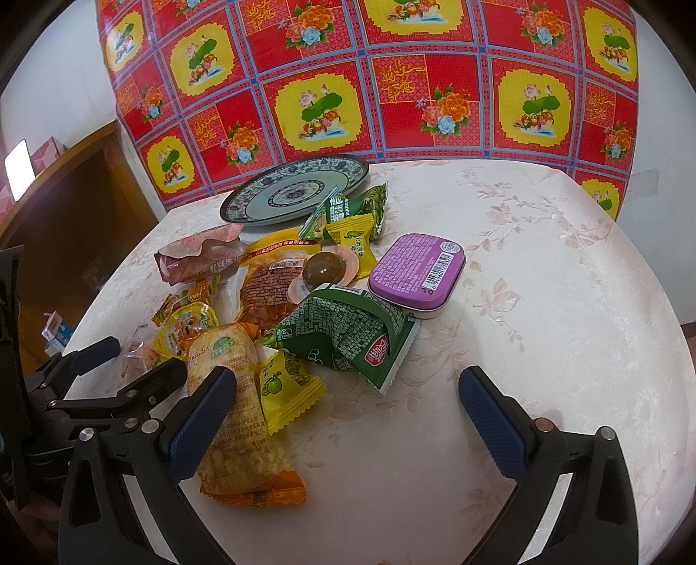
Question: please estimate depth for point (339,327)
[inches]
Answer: Its depth is about 4.4 in.

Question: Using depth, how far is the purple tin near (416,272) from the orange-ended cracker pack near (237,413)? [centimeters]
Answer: approx 11.6 cm

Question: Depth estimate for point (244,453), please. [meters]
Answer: 0.089 m, roughly.

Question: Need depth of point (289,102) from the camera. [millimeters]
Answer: Depth: 285 mm.

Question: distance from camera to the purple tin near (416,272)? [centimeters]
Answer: Maybe 14.4 cm.

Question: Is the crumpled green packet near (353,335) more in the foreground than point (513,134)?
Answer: yes

